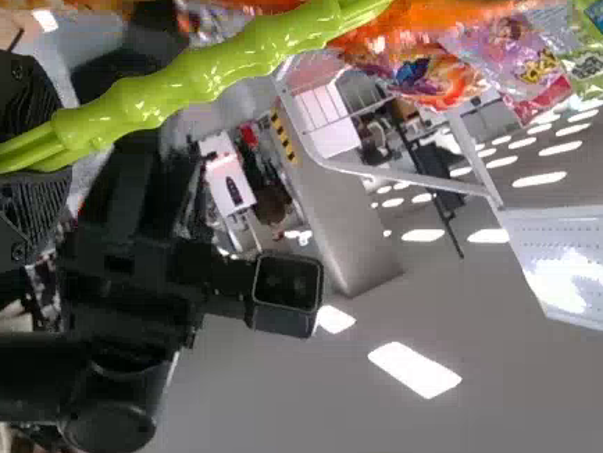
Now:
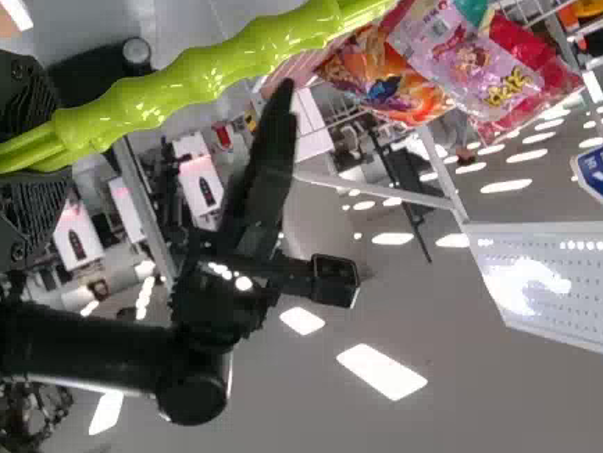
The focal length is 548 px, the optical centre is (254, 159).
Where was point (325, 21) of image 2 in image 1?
moved
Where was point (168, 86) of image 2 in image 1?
moved
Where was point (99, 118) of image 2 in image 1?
moved
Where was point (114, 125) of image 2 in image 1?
moved
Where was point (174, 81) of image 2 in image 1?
moved
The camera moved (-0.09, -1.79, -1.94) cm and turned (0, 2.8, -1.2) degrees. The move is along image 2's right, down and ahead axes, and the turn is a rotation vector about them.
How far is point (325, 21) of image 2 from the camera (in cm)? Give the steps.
Match in image 1: it moved, so can't triangulate
Depth ≈ 16.8 cm
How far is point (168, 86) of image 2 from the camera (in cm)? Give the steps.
Match in image 1: it moved, so can't triangulate
Depth ≈ 16.7 cm
